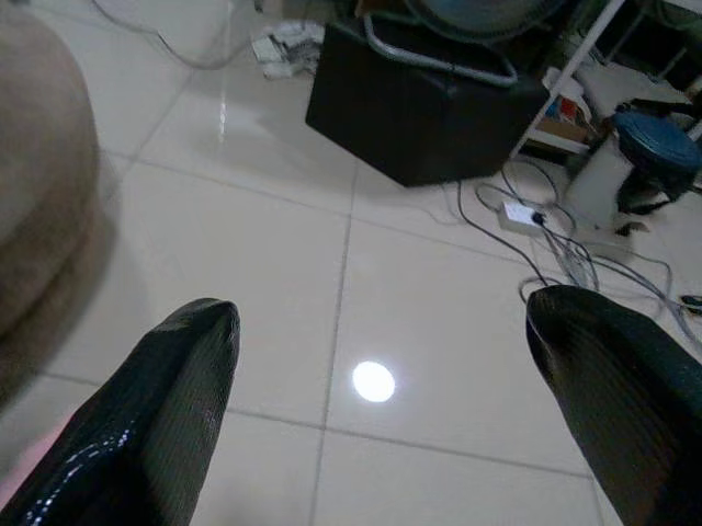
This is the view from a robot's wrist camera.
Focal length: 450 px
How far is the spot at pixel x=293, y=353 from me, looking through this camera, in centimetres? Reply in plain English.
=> The estimated depth of the spot at pixel x=293, y=353 from the camera is 88.4cm.
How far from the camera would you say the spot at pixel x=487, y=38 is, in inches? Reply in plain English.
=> The estimated depth of the spot at pixel x=487, y=38 from the camera is 42.6in.
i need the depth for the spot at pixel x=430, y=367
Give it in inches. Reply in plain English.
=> The z-distance from the camera to the spot at pixel x=430, y=367 is 37.1in.
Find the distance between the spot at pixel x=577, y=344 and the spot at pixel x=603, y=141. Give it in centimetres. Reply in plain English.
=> distance from the spot at pixel x=577, y=344 to the spot at pixel x=603, y=141 is roughly 161.6cm
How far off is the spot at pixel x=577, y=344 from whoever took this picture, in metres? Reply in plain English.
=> Looking through the camera, the spot at pixel x=577, y=344 is about 0.083m away.
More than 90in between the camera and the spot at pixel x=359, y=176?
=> nope
